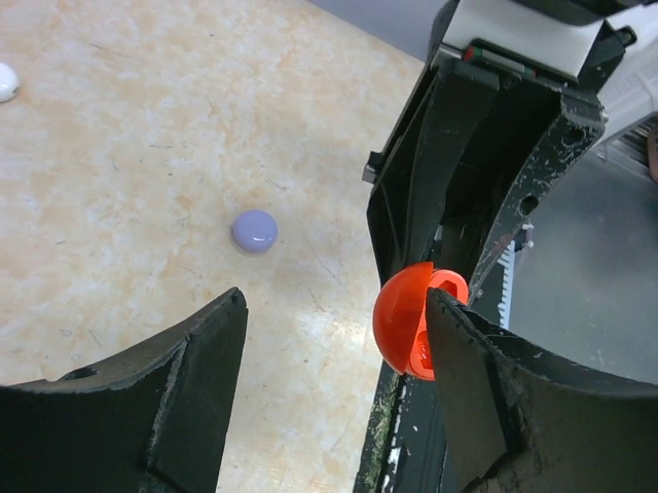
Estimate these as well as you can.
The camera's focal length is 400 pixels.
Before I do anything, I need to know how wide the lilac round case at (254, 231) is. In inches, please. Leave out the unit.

2.0

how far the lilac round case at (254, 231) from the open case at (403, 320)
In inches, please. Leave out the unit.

12.5

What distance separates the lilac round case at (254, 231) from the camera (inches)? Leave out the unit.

17.5

